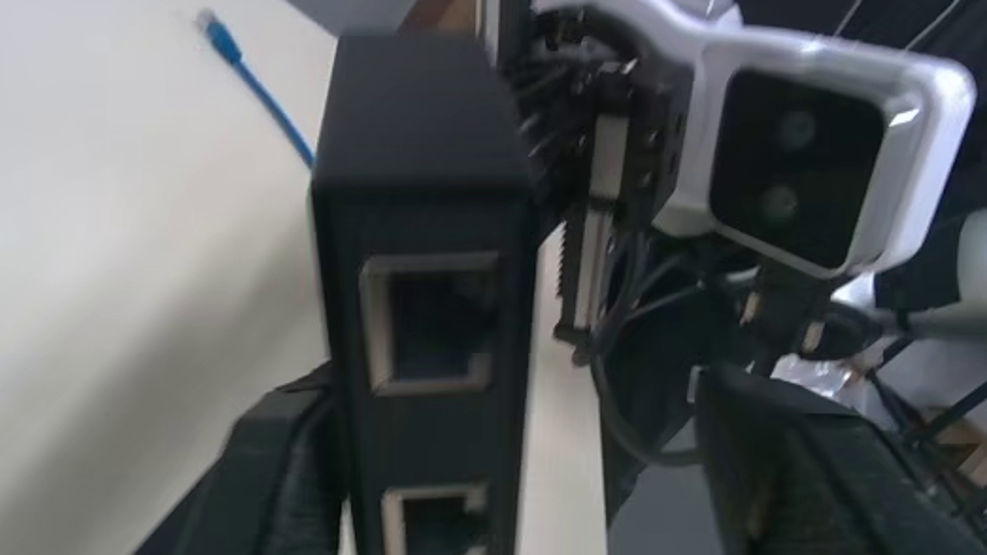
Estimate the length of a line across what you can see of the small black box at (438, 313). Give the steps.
True size ~ 2.1 cm
Endpoints: (327, 327), (530, 303)
Apparent size = sqrt((530 - 327)**2 + (327 - 303)**2) = 204 px
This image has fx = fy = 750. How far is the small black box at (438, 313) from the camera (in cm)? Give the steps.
Distance = focal length * true size / apparent size = 750 * 2.1 / 204 = 7.7 cm
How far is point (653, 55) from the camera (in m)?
0.18
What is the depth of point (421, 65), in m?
0.10
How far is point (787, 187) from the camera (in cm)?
16.4
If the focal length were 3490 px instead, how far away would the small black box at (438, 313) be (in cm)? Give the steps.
Distance = focal length * true size / apparent size = 3490 * 2.1 / 204 = 35.9 cm
